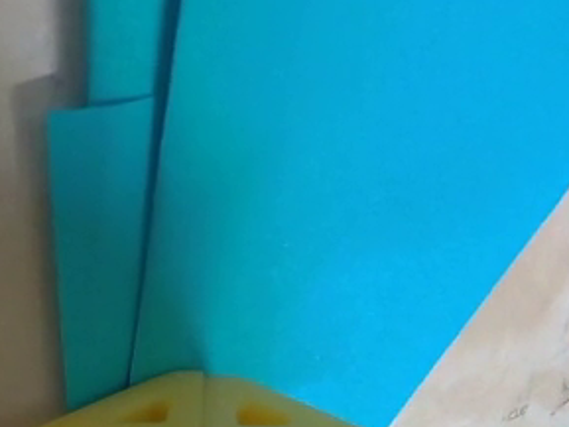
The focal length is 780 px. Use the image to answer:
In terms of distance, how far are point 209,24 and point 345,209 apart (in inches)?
1.21

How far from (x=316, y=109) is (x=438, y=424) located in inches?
2.75

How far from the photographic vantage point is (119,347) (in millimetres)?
83

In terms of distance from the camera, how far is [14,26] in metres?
0.065

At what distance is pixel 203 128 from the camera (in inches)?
3.00

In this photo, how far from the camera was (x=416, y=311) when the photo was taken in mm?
111

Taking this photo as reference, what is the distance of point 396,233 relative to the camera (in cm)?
10.0

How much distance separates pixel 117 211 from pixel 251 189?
0.015m

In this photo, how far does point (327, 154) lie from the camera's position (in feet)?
0.286

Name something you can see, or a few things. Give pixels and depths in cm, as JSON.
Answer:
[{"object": "paper", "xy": [426, 8], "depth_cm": 8.7}]

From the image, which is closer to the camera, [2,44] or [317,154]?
[2,44]

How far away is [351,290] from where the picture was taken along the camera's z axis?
0.100 metres

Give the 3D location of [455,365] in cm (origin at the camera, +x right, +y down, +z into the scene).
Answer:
(2.7, 2.3, 12.9)

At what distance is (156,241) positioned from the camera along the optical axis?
7.8cm

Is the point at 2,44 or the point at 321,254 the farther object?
the point at 321,254

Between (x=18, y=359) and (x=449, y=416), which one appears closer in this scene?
(x=18, y=359)

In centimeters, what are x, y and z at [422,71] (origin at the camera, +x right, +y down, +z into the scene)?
(1.6, -1.6, 9.1)

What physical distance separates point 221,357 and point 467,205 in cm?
3.9
